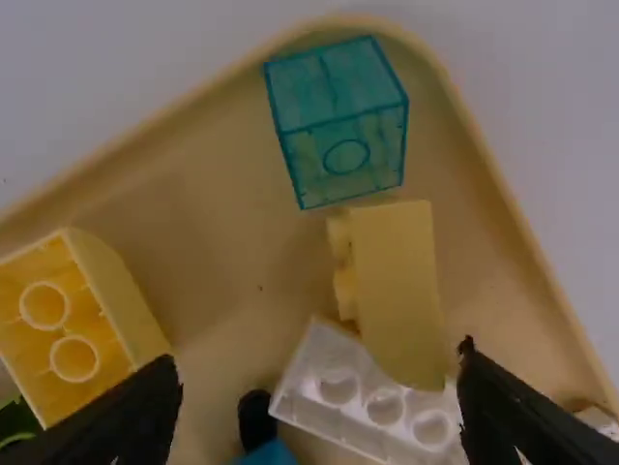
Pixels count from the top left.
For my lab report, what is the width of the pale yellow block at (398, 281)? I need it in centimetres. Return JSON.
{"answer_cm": 2.6}
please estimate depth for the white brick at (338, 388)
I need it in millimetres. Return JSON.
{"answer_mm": 114}
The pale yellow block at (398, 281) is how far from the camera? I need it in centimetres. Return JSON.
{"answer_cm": 9.1}
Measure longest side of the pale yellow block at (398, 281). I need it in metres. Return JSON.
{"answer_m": 0.044}
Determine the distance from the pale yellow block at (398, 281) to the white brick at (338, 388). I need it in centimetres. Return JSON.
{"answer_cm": 4.4}
